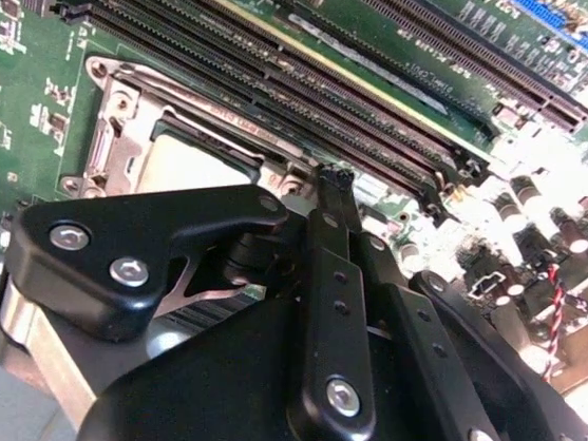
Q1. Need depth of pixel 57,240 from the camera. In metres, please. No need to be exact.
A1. about 0.07 metres

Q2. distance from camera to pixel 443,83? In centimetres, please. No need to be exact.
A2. about 14 centimetres

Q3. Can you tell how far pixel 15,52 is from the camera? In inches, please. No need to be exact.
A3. about 6 inches

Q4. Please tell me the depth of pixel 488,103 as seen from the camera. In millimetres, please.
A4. about 139 millimetres

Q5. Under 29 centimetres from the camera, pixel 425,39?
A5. yes

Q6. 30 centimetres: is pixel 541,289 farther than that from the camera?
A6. no

